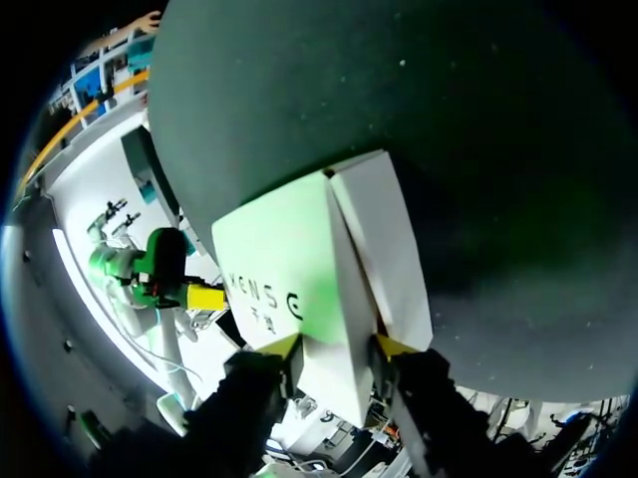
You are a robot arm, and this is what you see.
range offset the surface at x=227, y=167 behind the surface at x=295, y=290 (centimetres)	9
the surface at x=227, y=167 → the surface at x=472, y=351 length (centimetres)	29
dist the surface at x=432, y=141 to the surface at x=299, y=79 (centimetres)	8
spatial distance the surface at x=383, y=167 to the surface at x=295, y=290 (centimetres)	7
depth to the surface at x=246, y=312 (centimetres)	19
